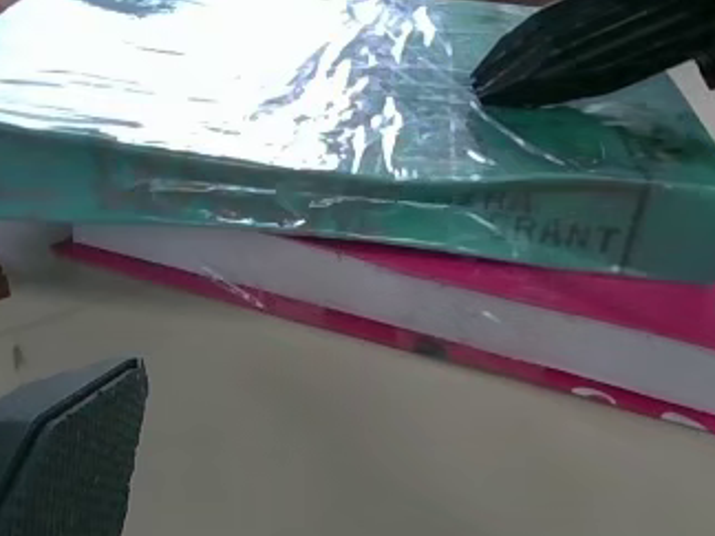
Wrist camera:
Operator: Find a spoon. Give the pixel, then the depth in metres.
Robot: spoon not visible
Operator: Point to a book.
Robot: (x=323, y=95)
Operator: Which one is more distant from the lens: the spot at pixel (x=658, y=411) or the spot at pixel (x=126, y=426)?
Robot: the spot at pixel (x=658, y=411)
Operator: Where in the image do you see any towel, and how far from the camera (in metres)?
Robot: not found
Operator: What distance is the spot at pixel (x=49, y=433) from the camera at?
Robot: 0.074 m
